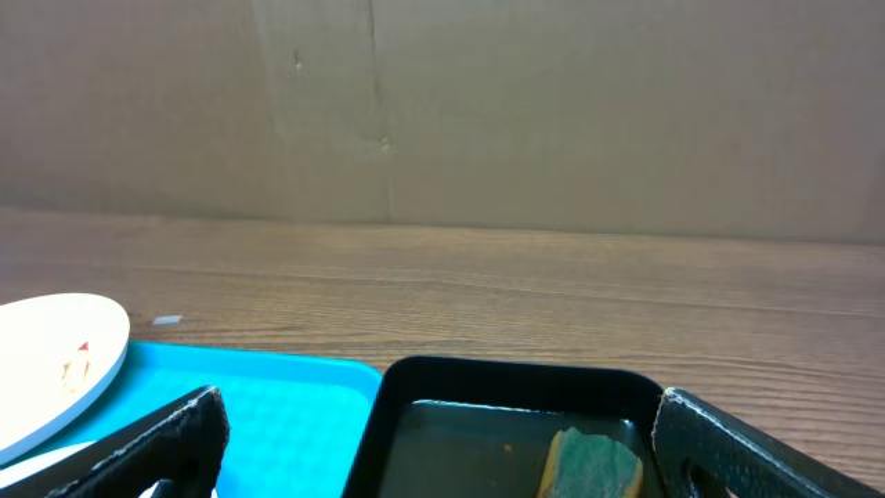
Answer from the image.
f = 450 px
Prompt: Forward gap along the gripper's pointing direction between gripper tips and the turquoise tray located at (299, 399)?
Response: approximately 0.196 metres

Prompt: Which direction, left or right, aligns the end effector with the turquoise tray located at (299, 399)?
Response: left

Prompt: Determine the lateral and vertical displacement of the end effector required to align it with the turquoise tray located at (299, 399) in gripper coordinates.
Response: left 0.110 metres and down 0.182 metres

